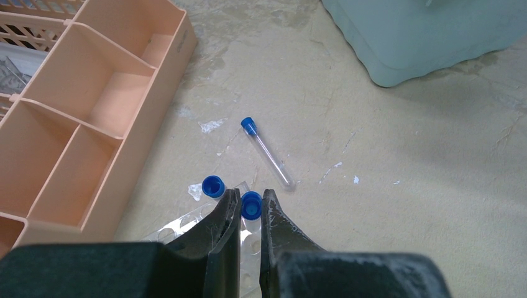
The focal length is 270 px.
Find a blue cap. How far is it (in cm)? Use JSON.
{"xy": [251, 198], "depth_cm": 13.7}
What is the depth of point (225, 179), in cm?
25.9
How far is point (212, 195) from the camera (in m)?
0.162
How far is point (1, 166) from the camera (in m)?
0.194
